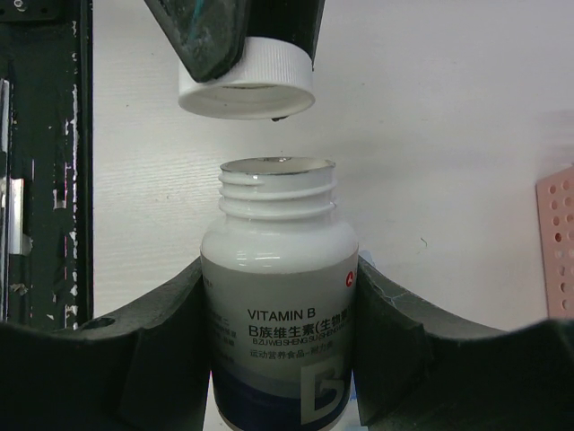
<question>The spot at (x=365, y=209) closer than 800 millimeters to the lens?</question>
<answer>yep</answer>
<question>Please report the distance between the lens and the spot at (x=304, y=136). Roughly is fine.</question>
<answer>339 millimeters.</answer>
<question>quick q: the spot at (x=555, y=289) farther from cam than the spot at (x=528, y=35)?</question>
<answer>nope</answer>
